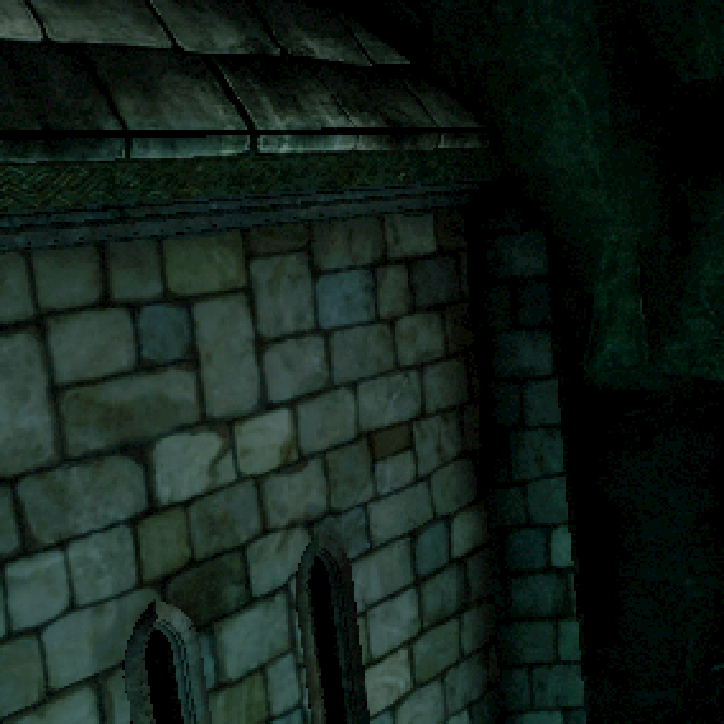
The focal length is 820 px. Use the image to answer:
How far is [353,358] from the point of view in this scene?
4.71 m

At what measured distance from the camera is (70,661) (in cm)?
383

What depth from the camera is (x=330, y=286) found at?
4573mm

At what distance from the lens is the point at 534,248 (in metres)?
5.18

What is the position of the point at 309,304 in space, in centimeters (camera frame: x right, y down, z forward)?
(-27, -33, 449)

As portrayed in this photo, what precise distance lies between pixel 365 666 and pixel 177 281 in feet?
8.34

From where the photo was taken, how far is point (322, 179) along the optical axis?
13.9ft

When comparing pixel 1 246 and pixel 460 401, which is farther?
pixel 460 401

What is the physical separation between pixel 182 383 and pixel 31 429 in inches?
27.8

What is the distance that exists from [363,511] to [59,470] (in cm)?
178

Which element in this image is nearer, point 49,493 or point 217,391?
point 49,493

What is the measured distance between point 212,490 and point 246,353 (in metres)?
0.71

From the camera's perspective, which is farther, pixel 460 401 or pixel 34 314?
pixel 460 401

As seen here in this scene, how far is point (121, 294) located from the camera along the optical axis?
3829mm

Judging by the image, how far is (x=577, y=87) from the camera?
4.53 meters

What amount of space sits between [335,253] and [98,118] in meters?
1.50

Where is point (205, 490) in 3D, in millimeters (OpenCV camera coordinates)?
(-764, 623, 4180)

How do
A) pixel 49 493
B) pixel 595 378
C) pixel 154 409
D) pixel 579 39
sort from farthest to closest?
pixel 595 378
pixel 579 39
pixel 154 409
pixel 49 493

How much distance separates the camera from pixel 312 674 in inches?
184

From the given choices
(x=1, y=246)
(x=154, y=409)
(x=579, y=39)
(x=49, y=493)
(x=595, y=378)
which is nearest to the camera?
(x=1, y=246)

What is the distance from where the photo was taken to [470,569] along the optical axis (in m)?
5.46

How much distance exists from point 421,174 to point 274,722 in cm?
313

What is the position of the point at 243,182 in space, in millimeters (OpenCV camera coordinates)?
(-560, -882, 3950)
